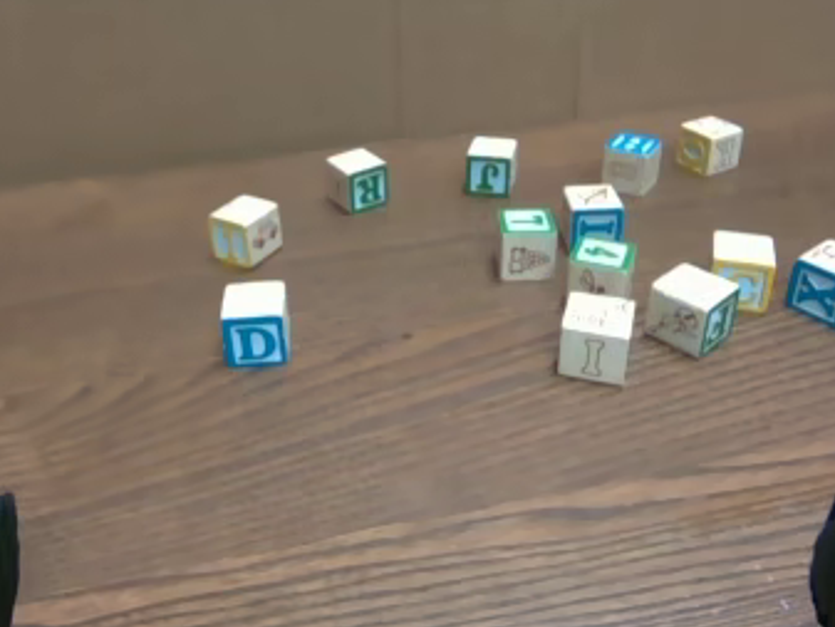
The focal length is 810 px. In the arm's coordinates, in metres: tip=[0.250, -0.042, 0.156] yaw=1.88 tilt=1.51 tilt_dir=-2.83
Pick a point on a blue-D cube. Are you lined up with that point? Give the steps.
Blue-D cube: at (253, 325)
Going straight down, the gripper lands: below the picture
Gap right in the picture ~ -0.066 m
Gap up in the picture ~ 0.252 m
Picture right, in the arm's axes = (cos(yaw), sin(yaw)) = (cos(1.88), sin(1.88)) = (-0.304, 0.953)
Picture up, in the arm's axes = (-sin(yaw), cos(yaw)) = (-0.953, -0.304)
Move = gap right * picture right + gap up * picture up = -0.066 * (-0.304, 0.953) + 0.252 * (-0.953, -0.304) = (-0.220, -0.140) m
Target = tip + move = (0.250, -0.042) + (-0.220, -0.140) = (0.030, -0.182) m
Length of the move = sqrt((-0.220)**2 + (-0.140)**2) = 0.261 m
Lined up (within 0.02 m)? 0.261 >= 0.02, so no
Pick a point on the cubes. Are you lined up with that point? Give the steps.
Cubes: at (598, 340)
Going straight down, the gripper lands: below the picture
Gap right in the picture ~ 0.093 m
Gap up in the picture ~ 0.230 m
Picture right, in the arm's axes = (cos(yaw), sin(yaw)) = (cos(1.88), sin(1.88)) = (-0.304, 0.953)
Picture up, in the arm's axes = (-sin(yaw), cos(yaw)) = (-0.953, -0.304)
Move = gap right * picture right + gap up * picture up = 0.093 * (-0.304, 0.953) + 0.230 * (-0.953, -0.304) = (-0.247, 0.019) m
Target = tip + move = (0.250, -0.042) + (-0.247, 0.019) = (0.003, -0.023) m
Length of the move = sqrt((-0.247)**2 + 0.019**2) = 0.248 m
Lined up (within 0.02 m)? 0.248 >= 0.02, so no
